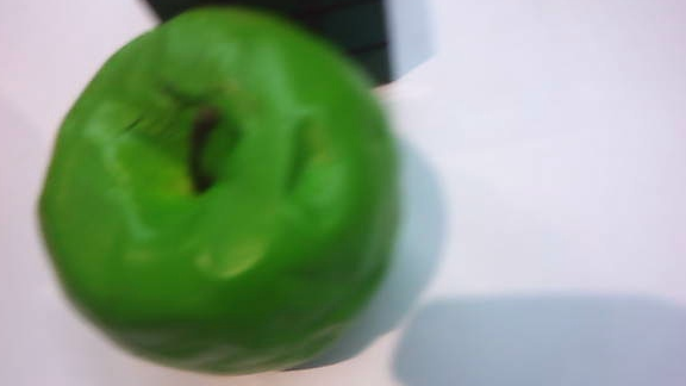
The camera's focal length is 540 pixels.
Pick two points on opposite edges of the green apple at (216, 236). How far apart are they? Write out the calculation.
Actual size ≈ 7.4 cm
Endpoints: (180, 368), (277, 17)
Apparent size = √((277 - 180)² + (368 - 17)²) = 364 px
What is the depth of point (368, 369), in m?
0.15
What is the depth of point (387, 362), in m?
0.15
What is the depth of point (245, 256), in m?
0.09
